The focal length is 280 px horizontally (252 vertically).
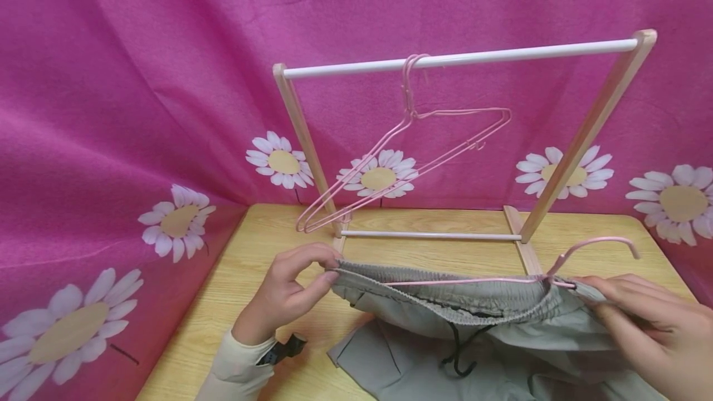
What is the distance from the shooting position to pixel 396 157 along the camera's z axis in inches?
23.39

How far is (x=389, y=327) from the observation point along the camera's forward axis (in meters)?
0.519

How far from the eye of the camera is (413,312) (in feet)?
1.228

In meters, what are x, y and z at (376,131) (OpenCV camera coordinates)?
(0.048, -0.148, 0.537)

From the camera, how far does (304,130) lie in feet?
1.489

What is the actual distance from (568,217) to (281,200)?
0.728 m

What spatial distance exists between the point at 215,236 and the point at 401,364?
49.5 cm

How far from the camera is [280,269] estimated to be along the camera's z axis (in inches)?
12.87

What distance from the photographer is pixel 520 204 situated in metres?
0.702

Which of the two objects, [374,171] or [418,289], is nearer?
[418,289]

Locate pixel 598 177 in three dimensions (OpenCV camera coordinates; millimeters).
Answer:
(507, -54, 575)

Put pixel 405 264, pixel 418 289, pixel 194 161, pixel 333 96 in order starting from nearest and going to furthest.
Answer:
pixel 418 289 → pixel 333 96 → pixel 194 161 → pixel 405 264

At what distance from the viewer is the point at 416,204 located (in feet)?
2.401

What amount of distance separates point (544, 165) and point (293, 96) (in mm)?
538

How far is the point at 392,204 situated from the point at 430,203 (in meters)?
0.097

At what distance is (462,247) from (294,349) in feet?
1.433

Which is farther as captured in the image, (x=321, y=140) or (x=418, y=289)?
(x=321, y=140)

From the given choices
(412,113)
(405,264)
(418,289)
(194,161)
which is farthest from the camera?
(405,264)

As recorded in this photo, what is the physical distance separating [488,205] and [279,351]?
59.8cm

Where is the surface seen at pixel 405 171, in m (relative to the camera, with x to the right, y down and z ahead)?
(0.121, -0.073, 0.630)

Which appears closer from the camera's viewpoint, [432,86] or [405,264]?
[432,86]

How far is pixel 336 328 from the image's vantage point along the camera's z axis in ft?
1.782

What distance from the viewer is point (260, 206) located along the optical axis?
821 mm
